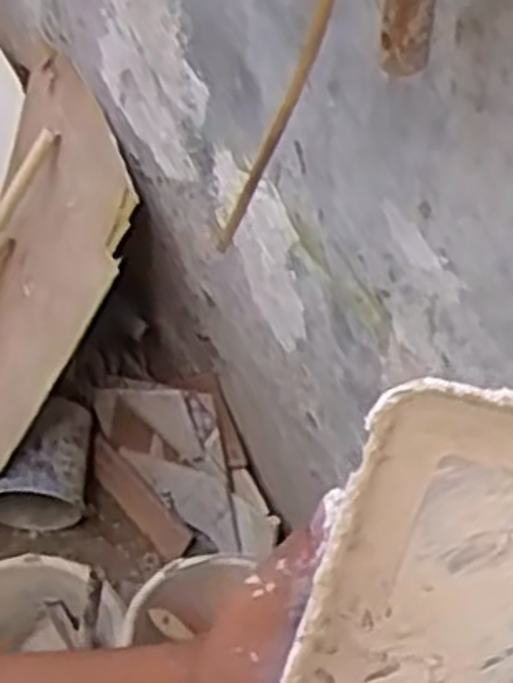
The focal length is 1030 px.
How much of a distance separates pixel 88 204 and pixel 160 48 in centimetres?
38.6

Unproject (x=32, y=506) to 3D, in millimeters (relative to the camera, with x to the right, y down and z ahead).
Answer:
(-373, 275, 1696)

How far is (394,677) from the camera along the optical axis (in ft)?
1.206

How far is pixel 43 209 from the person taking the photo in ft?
5.101

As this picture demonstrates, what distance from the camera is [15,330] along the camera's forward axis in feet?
5.318

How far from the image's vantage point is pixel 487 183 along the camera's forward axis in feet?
2.236

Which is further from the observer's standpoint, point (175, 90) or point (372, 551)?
point (175, 90)

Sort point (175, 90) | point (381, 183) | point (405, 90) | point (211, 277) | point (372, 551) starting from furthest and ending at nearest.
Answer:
point (211, 277), point (175, 90), point (381, 183), point (405, 90), point (372, 551)

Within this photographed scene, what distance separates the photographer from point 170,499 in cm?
165.2

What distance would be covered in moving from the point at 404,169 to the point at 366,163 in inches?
2.86

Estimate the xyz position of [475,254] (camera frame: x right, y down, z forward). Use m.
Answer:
(0.152, -0.060, 0.724)

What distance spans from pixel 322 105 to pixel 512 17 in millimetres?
275

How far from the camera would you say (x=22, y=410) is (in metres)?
1.566

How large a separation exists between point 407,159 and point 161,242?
808mm

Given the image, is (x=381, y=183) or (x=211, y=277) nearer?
(x=381, y=183)

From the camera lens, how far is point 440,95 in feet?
2.215

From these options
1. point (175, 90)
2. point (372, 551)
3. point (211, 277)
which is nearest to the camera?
point (372, 551)

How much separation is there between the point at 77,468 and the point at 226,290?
19.64 inches

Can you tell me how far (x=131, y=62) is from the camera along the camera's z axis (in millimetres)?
1255

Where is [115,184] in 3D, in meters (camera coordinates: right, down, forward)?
(-0.195, -0.215, 1.439)

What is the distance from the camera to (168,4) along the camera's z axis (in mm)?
1064

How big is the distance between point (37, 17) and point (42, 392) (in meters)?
0.559

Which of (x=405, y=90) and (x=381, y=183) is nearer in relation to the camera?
(x=405, y=90)
